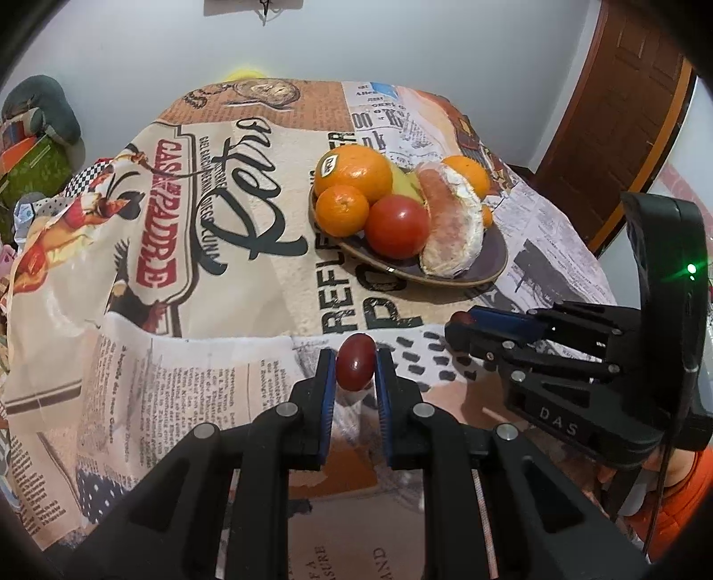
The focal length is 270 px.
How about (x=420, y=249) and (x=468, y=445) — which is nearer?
(x=468, y=445)

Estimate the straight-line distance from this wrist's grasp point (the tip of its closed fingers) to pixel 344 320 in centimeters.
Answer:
5.3

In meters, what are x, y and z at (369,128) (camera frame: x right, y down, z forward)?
(0.019, -0.252, 0.382)

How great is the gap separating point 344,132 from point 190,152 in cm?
22.9

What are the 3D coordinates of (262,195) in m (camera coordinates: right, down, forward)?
(-0.093, -0.090, 0.247)

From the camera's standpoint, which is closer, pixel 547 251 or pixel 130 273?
pixel 130 273

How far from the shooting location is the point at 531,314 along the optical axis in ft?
0.500

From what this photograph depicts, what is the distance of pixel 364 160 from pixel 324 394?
0.590ft

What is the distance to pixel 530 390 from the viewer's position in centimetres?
9.3

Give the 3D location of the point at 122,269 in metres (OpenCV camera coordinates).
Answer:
(-0.172, -0.014, 0.146)

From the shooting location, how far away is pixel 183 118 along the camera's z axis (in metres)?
0.301

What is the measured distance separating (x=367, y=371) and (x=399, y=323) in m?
0.073

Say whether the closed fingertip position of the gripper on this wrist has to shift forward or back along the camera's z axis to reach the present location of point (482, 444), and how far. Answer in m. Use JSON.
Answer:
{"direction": "back", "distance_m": 0.066}

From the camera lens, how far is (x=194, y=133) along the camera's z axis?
0.295 meters

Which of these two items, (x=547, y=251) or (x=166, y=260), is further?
(x=547, y=251)

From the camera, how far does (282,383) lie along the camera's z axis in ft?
0.481

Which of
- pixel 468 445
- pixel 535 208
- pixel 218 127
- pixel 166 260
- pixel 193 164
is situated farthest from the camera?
pixel 535 208

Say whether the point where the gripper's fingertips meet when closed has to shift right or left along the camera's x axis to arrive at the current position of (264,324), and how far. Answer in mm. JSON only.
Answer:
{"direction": "left", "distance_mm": 60}

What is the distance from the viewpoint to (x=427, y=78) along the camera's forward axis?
108.3 cm

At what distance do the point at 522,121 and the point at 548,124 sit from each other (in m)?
0.338

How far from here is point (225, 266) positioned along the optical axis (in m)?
0.188

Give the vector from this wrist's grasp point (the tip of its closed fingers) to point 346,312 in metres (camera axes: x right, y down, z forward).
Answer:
(-0.007, -0.018, 0.054)

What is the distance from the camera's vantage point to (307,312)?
181 mm

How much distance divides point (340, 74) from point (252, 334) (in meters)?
1.298

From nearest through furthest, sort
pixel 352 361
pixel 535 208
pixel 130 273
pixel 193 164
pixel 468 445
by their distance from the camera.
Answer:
1. pixel 468 445
2. pixel 352 361
3. pixel 130 273
4. pixel 193 164
5. pixel 535 208

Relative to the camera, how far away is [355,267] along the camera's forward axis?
0.689 ft

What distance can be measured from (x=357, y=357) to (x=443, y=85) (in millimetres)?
1577
